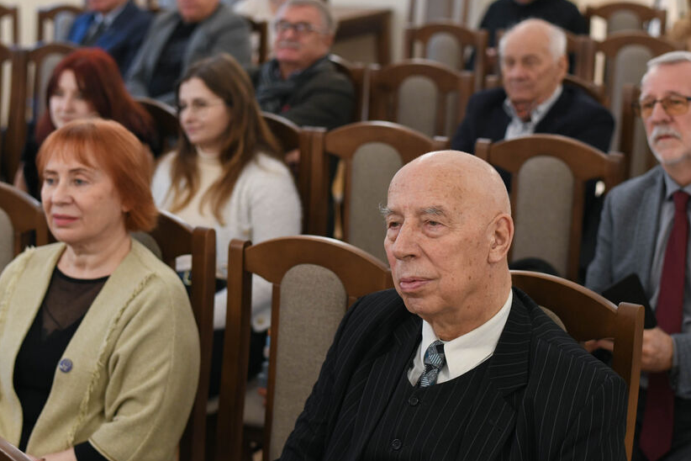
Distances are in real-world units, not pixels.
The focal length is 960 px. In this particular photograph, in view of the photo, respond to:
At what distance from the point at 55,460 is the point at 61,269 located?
1.31ft

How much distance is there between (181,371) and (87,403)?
0.19 meters

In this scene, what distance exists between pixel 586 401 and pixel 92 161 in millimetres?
1129

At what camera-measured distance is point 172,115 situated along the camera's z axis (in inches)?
121

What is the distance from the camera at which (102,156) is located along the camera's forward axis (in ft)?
6.42

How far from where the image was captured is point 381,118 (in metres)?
3.62

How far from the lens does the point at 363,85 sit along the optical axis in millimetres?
3622

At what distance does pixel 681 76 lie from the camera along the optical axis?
6.83 feet

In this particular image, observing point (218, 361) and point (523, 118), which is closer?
point (218, 361)

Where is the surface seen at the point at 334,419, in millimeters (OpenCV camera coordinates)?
(-17, 300, 1537)

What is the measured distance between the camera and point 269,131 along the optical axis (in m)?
2.76

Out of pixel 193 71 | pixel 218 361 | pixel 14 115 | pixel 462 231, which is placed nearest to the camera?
pixel 462 231

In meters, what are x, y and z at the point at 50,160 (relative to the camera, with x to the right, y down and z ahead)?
(-0.60, -0.14, 1.96)

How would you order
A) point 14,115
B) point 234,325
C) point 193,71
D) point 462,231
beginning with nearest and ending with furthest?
point 462,231
point 234,325
point 193,71
point 14,115

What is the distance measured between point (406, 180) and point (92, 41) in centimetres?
399

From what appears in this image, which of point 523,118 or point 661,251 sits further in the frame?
point 523,118

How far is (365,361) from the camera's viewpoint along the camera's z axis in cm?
152

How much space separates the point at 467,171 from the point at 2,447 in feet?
2.34

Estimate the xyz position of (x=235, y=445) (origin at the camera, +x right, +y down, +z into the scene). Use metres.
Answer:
(-0.23, 0.45, 2.01)

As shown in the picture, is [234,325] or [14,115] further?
[14,115]

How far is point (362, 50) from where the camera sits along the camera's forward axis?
6.91m

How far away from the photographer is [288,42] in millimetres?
3593

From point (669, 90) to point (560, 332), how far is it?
2.96 ft
